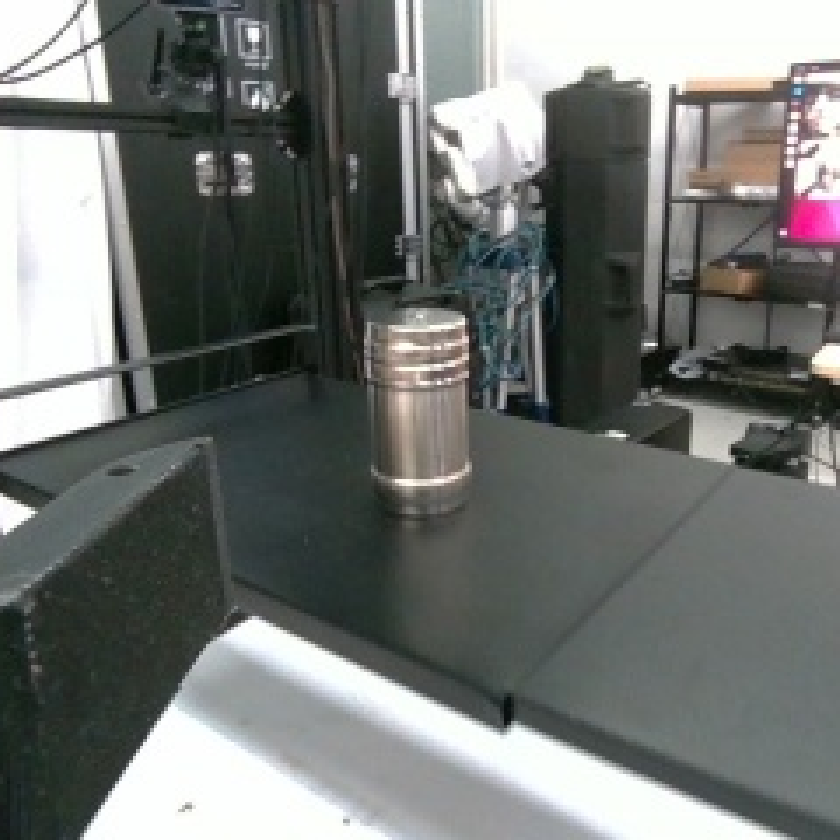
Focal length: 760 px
Q: Please report the distance between the lens and the metal canister. No need to be exact. Write numbers in words.
A: twelve inches
Q: Width of the metal canister greater than 0.8 inches?
A: yep
Q: How long is the metal canister in reality? No need to be exact. Write numbers in words.
A: three inches
